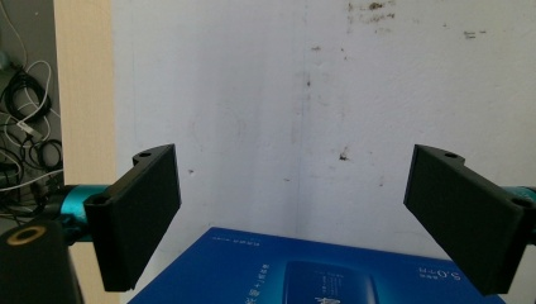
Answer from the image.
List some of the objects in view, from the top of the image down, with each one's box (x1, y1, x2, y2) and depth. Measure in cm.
black cable: [0, 70, 52, 123]; 105.7 cm
black cable: [19, 136, 44, 170]; 112.0 cm
black cable: [37, 139, 63, 172]; 107.8 cm
blue box: [130, 228, 504, 304]; 21.3 cm

